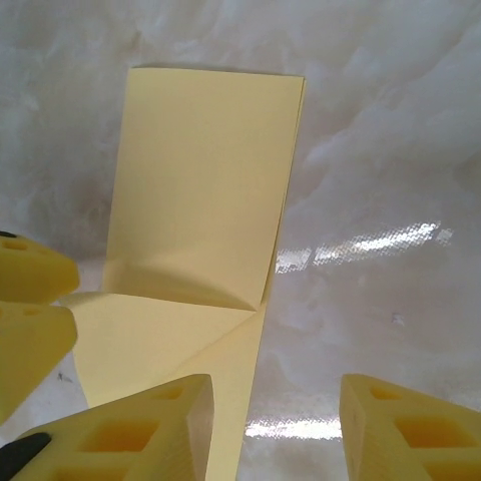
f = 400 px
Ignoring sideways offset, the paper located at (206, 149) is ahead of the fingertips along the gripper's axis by 4 in.
